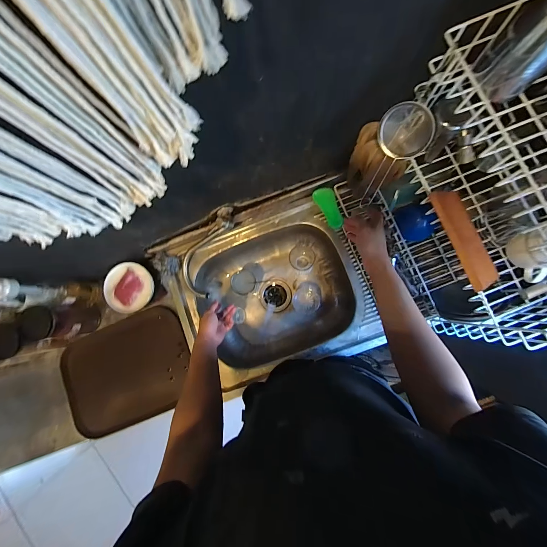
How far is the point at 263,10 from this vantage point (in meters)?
0.302

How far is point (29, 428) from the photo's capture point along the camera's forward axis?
33.95 inches

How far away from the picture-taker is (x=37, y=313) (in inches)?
28.41

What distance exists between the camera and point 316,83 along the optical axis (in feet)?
1.434

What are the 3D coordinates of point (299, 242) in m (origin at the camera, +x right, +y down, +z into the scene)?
(0.088, -0.106, 0.930)

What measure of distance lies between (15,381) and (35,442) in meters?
0.258

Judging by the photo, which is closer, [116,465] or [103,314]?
[103,314]

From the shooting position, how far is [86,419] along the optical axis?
33.47 inches

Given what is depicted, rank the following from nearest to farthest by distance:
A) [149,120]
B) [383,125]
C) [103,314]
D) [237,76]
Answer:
1. [149,120]
2. [237,76]
3. [383,125]
4. [103,314]

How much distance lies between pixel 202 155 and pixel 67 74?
0.288 m

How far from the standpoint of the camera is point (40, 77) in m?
0.236

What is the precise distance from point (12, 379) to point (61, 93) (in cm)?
114.5

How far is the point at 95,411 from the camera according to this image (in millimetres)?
870

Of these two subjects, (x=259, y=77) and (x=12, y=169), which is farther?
(x=259, y=77)

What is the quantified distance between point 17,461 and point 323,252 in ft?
3.721

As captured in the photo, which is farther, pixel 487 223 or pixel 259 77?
pixel 487 223

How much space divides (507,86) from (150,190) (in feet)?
1.811

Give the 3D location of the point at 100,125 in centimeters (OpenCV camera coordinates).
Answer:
(-19.2, -16.3, 30.3)

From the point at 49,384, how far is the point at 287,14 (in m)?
1.142

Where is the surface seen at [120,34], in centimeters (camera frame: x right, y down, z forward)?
(-11.6, -18.1, 20.8)

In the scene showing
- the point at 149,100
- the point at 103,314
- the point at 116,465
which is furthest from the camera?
the point at 116,465

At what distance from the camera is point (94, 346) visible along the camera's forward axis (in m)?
0.847

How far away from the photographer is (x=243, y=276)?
807mm
